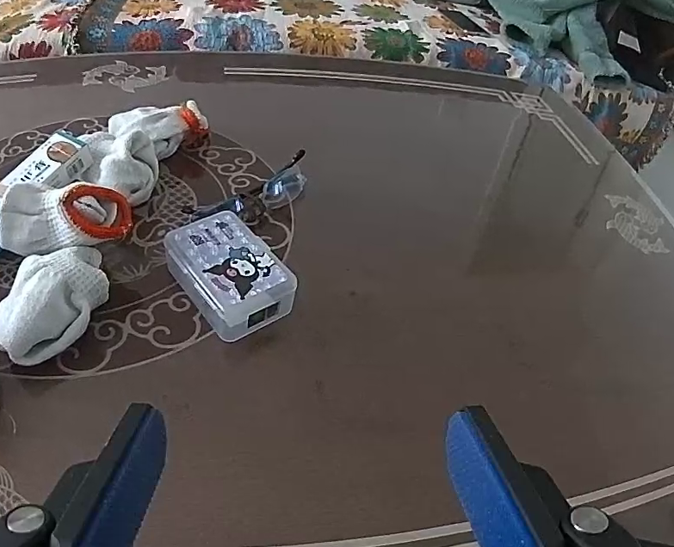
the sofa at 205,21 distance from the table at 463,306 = 81.0 cm.
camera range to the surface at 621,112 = 116.9 cm.
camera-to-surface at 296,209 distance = 46.1 cm.
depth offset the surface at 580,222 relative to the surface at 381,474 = 22.7 cm.
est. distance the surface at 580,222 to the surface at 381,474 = 37.0 cm.
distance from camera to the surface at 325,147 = 53.9 cm.
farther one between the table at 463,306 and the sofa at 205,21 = The sofa.
